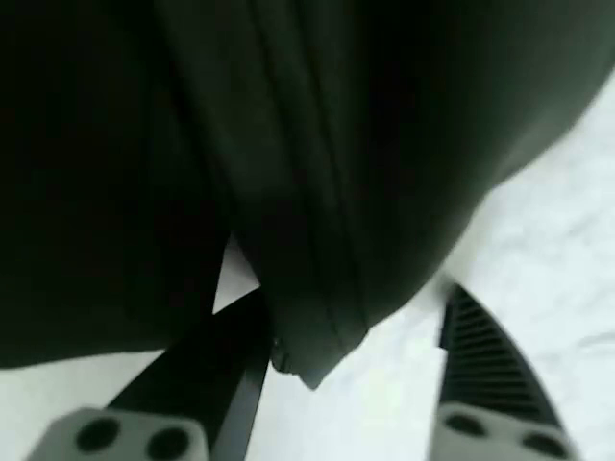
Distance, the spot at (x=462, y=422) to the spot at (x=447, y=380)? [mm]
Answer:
14 mm
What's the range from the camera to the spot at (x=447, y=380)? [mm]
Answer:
90 mm
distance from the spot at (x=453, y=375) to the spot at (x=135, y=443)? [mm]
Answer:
62 mm
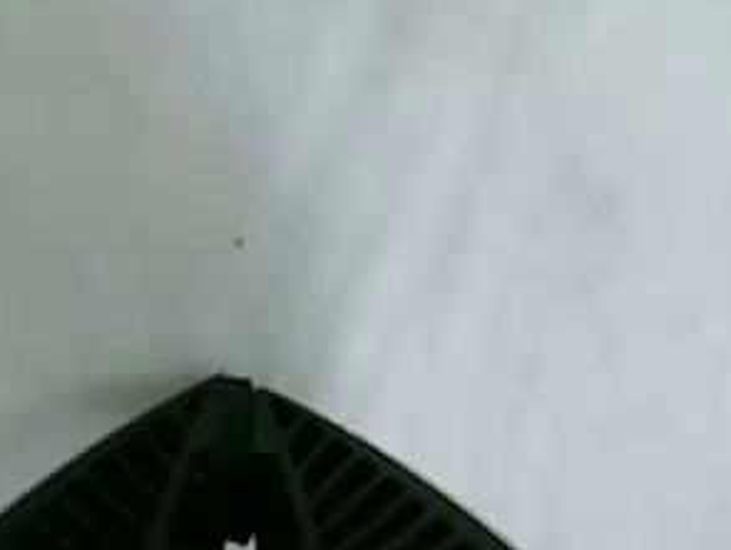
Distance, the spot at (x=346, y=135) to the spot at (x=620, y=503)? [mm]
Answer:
52 mm
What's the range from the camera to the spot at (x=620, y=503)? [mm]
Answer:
129 mm
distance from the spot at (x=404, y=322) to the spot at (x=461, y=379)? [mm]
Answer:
9 mm
